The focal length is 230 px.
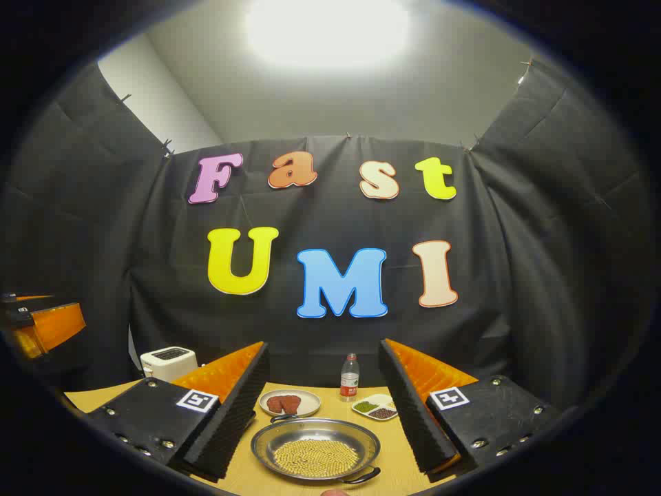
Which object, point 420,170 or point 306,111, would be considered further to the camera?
point 306,111

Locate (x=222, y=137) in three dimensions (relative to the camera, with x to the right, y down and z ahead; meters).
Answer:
(-1.333, -1.586, 2.200)

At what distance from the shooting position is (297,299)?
84.0cm

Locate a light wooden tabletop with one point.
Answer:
(401,461)

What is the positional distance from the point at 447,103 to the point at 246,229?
7.786 ft

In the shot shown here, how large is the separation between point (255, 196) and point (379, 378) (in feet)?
3.48

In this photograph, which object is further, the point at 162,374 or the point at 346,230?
the point at 346,230

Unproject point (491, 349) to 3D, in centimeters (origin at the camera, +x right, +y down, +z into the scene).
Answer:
(70.6, 48.6, 66.3)

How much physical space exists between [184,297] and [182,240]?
31.5 centimetres

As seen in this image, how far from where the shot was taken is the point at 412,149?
1.07 metres

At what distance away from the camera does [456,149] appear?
1065 mm

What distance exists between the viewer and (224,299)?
831 mm

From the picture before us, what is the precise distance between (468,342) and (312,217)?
0.91m

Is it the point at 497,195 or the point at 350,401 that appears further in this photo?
the point at 497,195

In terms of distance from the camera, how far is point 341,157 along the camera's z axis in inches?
41.55

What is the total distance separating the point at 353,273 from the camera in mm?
861

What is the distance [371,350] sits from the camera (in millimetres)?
766

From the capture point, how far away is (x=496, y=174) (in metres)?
0.86
